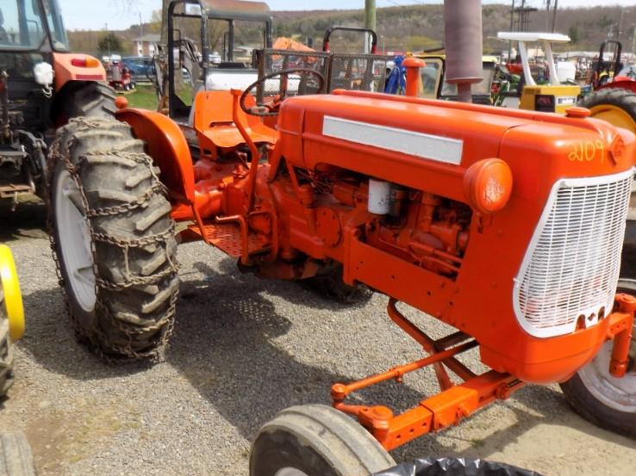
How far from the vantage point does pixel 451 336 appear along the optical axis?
251 cm

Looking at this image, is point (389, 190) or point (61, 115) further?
point (61, 115)

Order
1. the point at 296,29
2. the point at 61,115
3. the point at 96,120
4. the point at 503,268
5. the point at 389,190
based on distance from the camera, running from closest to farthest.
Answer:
the point at 503,268 → the point at 389,190 → the point at 96,120 → the point at 61,115 → the point at 296,29

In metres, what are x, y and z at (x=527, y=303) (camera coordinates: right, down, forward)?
(0.65, 0.20, 1.97)

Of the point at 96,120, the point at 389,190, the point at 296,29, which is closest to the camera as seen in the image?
the point at 389,190

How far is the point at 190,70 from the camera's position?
8142 mm

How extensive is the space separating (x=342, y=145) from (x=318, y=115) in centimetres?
23

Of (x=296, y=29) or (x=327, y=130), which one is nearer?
(x=327, y=130)

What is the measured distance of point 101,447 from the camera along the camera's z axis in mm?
2634

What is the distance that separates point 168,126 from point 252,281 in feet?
4.41

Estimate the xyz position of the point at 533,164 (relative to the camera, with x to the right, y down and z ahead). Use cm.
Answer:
(63, -21, 187)

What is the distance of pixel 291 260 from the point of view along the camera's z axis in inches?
132

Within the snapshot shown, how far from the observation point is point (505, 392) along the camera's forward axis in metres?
2.20

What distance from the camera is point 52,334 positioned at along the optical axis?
3612 millimetres

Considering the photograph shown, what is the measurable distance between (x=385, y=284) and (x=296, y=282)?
1.91 m

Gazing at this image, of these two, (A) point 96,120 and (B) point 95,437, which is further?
(A) point 96,120

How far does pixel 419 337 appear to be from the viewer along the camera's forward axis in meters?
2.52

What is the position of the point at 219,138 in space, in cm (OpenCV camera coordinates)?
(-57, -58, 381)

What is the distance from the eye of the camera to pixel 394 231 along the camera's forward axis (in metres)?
2.53

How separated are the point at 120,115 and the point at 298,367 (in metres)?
1.85

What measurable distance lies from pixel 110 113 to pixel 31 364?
3.02 metres

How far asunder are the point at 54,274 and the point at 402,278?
306 centimetres

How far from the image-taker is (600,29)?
6755 cm
